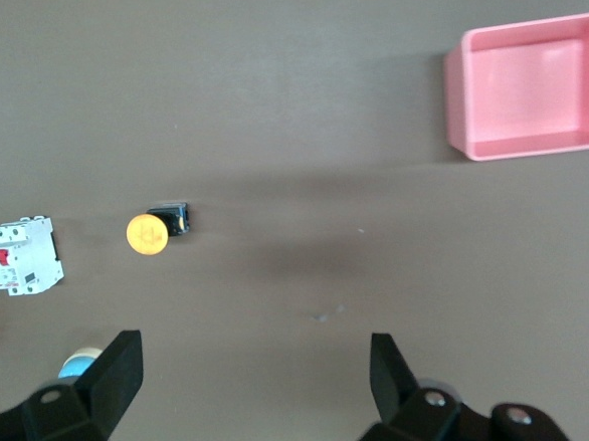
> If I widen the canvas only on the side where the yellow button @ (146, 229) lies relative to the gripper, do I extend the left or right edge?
Left.
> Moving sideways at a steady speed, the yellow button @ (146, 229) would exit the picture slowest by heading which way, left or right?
Right.
